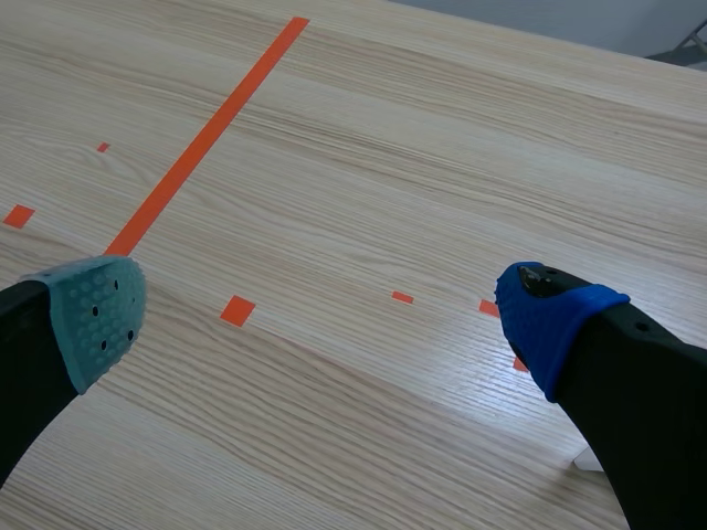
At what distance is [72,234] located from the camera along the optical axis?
34.6 cm

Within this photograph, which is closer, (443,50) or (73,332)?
(73,332)

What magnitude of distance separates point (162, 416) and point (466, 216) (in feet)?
0.864

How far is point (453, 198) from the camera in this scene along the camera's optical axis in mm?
356

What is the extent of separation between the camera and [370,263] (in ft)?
1.080

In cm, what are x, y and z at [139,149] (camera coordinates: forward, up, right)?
(38.6, 10.2, -19.9)

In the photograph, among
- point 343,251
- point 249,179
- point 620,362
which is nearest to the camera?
point 620,362

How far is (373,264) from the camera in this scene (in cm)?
32.9

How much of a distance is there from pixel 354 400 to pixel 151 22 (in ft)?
1.517

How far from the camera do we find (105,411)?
282 millimetres

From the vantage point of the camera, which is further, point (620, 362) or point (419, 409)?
point (419, 409)

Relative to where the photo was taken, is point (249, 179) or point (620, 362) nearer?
point (620, 362)

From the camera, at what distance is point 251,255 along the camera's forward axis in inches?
13.14

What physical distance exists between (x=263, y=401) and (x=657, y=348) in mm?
255

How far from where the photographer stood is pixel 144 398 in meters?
0.286

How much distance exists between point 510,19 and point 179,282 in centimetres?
121.8

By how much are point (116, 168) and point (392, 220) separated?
0.247 m

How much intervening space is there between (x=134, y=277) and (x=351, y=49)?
1.348ft

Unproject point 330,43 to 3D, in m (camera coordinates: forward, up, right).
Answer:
(0.449, 0.229, -0.031)

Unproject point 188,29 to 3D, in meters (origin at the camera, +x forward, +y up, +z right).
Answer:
(0.465, 0.255, -0.188)

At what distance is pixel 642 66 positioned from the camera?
42.3cm

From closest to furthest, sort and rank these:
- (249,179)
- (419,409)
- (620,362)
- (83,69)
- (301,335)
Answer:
1. (620,362)
2. (419,409)
3. (301,335)
4. (249,179)
5. (83,69)

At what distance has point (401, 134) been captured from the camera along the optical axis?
1.275 ft
